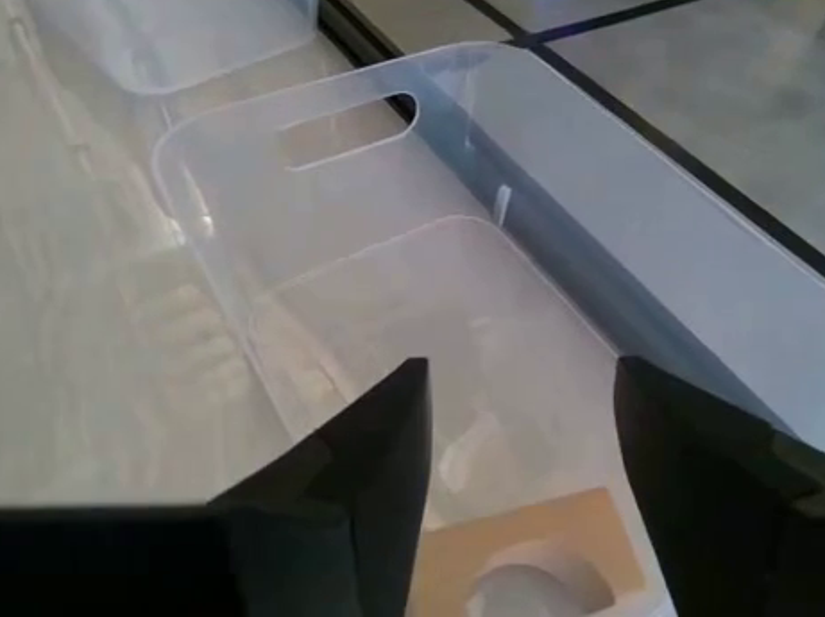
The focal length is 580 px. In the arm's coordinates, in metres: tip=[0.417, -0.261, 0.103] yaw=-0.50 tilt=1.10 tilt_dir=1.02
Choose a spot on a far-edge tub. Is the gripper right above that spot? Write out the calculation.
Far-edge tub: pixel (643, 242)
Going straight down, the gripper lands at: (479, 526)
Offset right in the image ~ 0.063 m
Offset up in the image ~ 0.104 m
Image right, in the arm's axes = (cos(yaw), sin(yaw)) = (cos(-0.50), sin(-0.50)) = (0.878, -0.479)
Image up, in the arm's axes = (-sin(yaw), cos(yaw)) = (0.479, 0.878)
Move = offset right * image right + offset up * image up = 0.063 * (0.878, -0.479) + 0.104 * (0.479, 0.878) = (0.105, 0.061) m
Goal = tip + move = (0.417, -0.261) + (0.105, 0.061) = (0.522, -0.200) m
Distance to move = sqrt(0.105**2 + 0.061**2) = 0.121 m
Lined up (within 0.02 m)? 0.121 >= 0.02, so no
